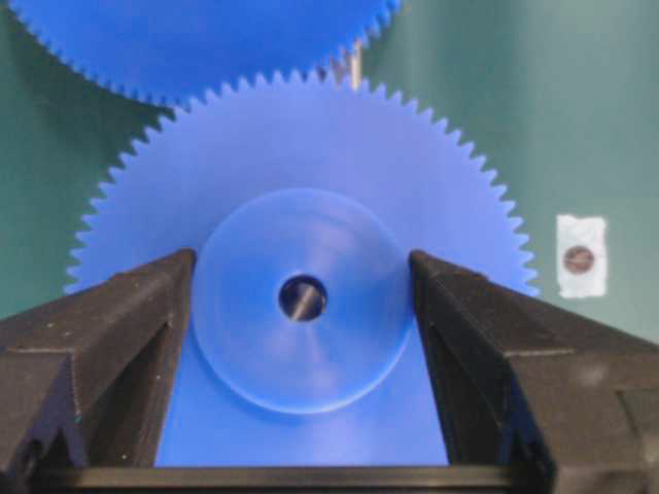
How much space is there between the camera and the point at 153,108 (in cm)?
24.6

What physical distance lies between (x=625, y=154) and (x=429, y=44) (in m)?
0.08

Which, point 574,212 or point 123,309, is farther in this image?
point 574,212

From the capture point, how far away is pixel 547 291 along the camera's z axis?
0.24m

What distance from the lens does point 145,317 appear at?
132 millimetres

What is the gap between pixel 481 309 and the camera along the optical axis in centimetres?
12.0

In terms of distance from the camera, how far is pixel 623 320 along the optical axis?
0.24 m

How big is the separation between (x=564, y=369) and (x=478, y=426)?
0.123 ft

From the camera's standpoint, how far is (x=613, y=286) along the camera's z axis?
23.8 centimetres

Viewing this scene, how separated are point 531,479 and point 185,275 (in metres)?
0.10

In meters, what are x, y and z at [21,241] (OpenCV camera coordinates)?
(-0.116, -0.001, 0.254)

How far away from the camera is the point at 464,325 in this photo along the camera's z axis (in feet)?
0.40

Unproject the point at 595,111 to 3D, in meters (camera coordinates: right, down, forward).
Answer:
(0.099, -0.047, 0.233)

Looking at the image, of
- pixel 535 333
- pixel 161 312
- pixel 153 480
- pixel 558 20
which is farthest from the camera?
pixel 558 20

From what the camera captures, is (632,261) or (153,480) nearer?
(153,480)

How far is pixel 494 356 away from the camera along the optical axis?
4.17 inches

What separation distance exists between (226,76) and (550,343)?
13.1 centimetres

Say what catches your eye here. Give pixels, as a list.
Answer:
- shaft [304,298]
